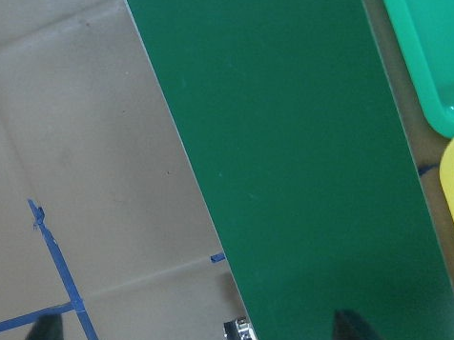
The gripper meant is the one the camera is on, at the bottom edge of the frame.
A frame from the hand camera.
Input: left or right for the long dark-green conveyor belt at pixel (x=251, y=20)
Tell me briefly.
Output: Right for the long dark-green conveyor belt at pixel (x=251, y=20).
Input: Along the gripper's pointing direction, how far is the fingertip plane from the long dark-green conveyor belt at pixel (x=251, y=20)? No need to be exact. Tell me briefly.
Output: 15 centimetres ahead.
